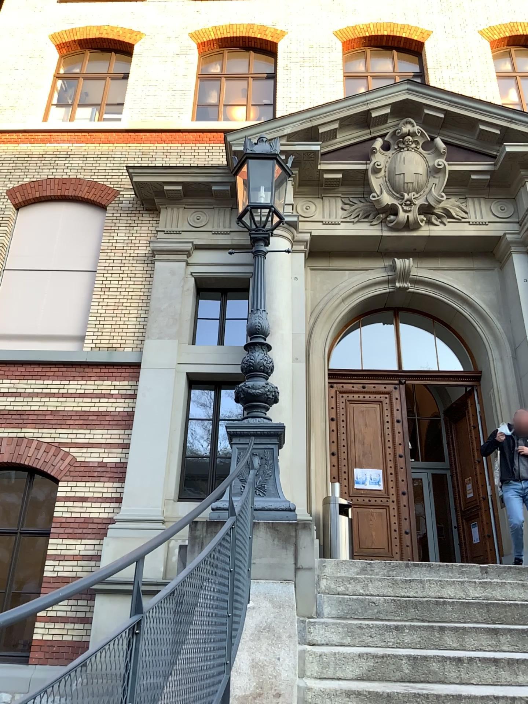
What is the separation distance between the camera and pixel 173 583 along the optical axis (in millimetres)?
2076

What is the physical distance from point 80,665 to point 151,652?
1.04 feet

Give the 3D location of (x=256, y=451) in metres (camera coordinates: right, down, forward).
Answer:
(-0.05, 0.81, 4.44)

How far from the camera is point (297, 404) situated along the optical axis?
4859 millimetres

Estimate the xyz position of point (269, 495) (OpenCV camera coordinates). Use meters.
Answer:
(0.05, 1.13, 4.39)

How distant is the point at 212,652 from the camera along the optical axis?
2352mm

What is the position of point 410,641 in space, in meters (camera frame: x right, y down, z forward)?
(0.84, 1.70, 3.36)

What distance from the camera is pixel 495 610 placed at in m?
3.79

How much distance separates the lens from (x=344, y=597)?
12.9 ft

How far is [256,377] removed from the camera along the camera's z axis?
4766mm

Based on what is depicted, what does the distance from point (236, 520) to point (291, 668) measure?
890mm

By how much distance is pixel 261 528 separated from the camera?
4023 millimetres

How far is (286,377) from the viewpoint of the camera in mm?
4945

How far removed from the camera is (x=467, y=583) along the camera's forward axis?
166 inches
